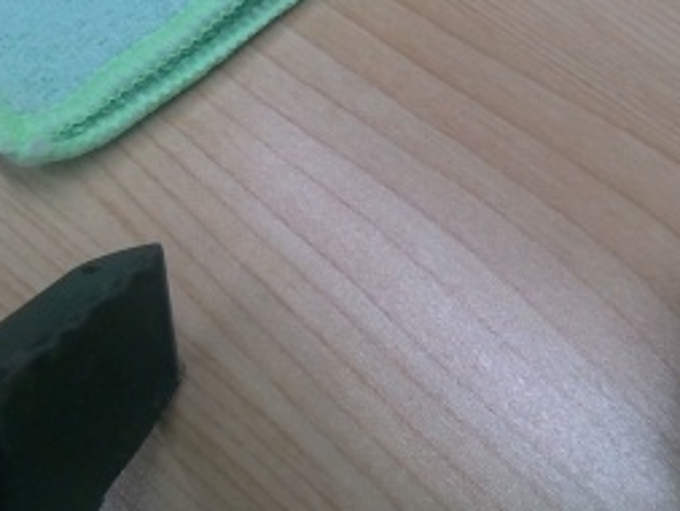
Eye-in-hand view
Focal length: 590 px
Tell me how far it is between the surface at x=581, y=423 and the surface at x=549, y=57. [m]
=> 0.08 m.
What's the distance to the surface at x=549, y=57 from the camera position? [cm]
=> 12 cm.
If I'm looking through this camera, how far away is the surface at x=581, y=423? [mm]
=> 90 mm.
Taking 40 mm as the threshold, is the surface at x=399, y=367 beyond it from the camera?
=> Yes.
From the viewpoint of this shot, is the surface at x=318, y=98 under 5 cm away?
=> No.
